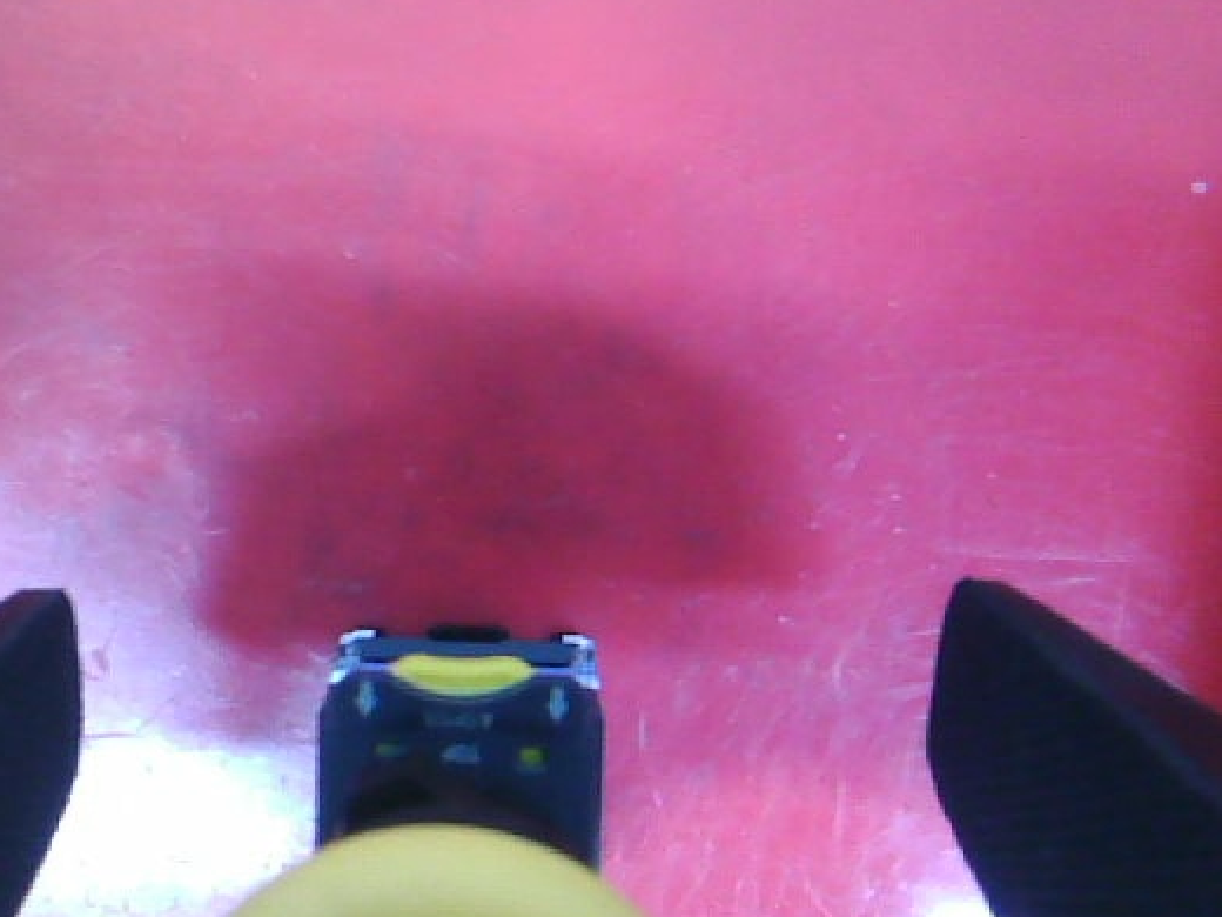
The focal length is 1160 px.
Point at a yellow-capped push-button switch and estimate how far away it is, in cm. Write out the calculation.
Position in the image: (435, 675)
Edge pixels: (393, 674), (529, 678)
Size in pixels = √((529 - 393)² + (678 - 674)²) = 136 px
Actual size ≈ 1.5 cm
Distance = focal length · actual size / size in pixels = 1160 · 1.5 / 136 = 12.8 cm
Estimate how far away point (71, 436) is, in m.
0.154
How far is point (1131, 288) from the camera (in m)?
0.155
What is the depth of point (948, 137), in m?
0.155
